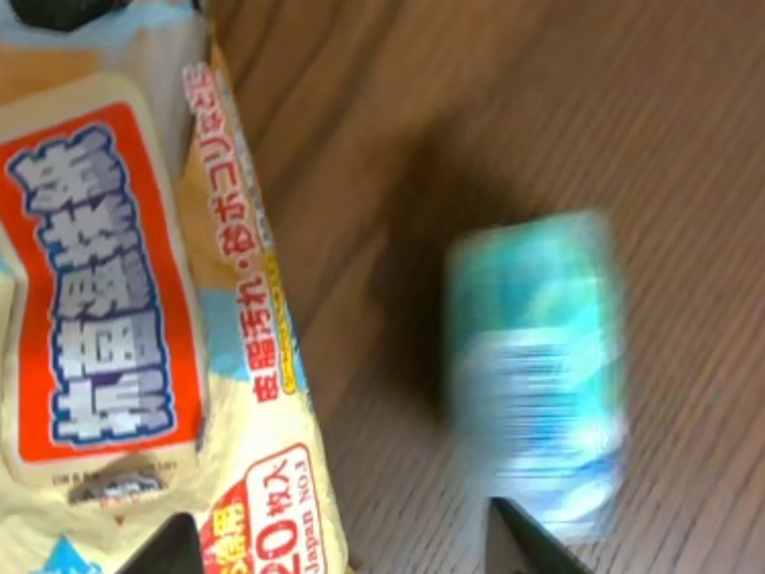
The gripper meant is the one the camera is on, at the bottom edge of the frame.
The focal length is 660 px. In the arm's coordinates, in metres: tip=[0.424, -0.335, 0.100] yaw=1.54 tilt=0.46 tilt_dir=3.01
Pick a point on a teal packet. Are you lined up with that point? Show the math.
Teal packet: at (534, 296)
Spot straight below the gripper: (315, 476)
Offset right in the picture ≈ 0.054 m
Offset up in the picture ≈ 0.045 m
Picture right, in the arm's axes = (cos(yaw), sin(yaw)) = (cos(1.54), sin(1.54)) = (0.031, 1.000)
Picture up, in the arm's axes = (-sin(yaw), cos(yaw)) = (-1.000, 0.031)
Move = offset right · picture right + offset up · picture up = 0.054 · (0.031, 1.000) + 0.045 · (-1.000, 0.031) = (-0.043, 0.055) m
New position = tip + move = (0.424, -0.335) + (-0.043, 0.055) = (0.381, -0.280) m
Distance to move = √((-0.043)² + 0.055²) = 0.070 m
Lined up (within 0.02 m)? 0.070 ≥ 0.02, so no
